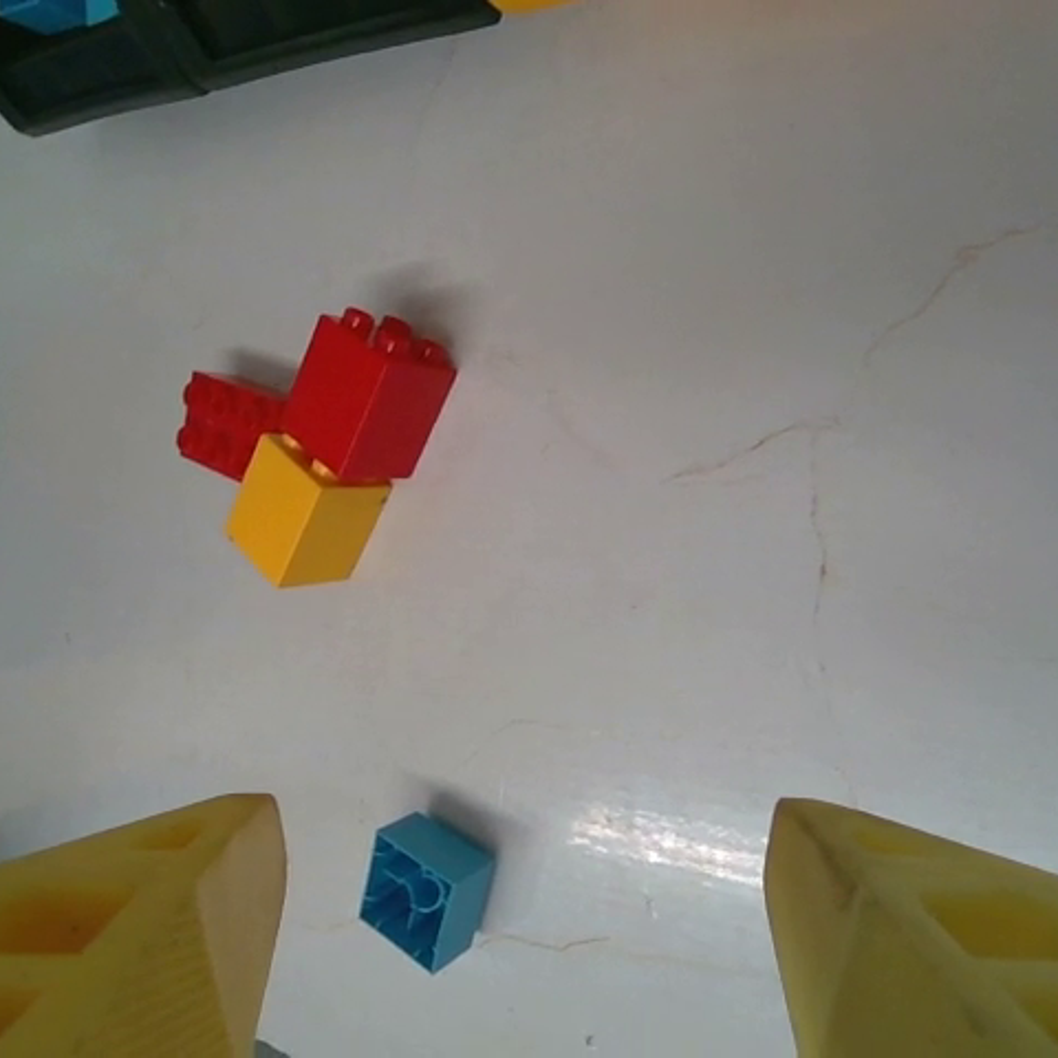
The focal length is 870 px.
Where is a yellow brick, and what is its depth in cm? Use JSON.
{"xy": [309, 510], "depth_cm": 26.0}
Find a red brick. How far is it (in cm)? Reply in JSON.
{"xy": [369, 393], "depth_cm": 24.4}
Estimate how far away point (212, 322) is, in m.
0.33
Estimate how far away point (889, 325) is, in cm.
19.5
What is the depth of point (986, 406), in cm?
18.4
